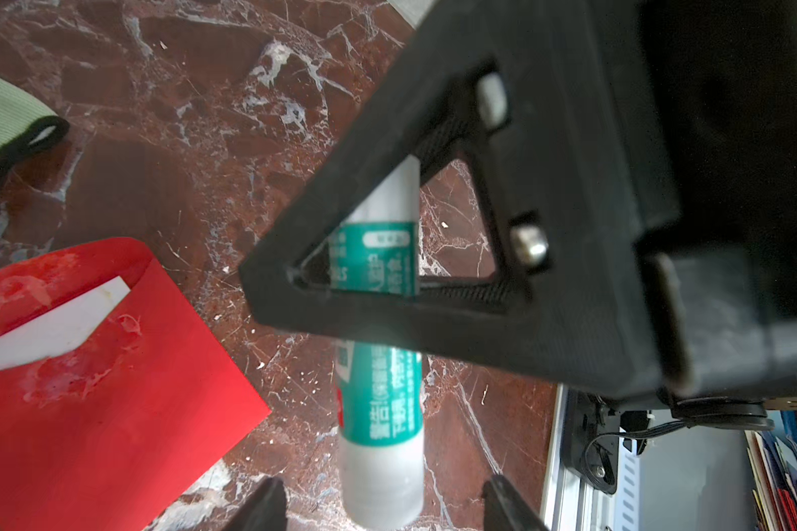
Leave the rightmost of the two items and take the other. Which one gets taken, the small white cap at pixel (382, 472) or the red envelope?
the red envelope
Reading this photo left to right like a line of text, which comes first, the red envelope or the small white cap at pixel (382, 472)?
the red envelope
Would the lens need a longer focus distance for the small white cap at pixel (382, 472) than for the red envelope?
no
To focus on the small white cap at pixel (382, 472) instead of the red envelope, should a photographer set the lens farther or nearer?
nearer
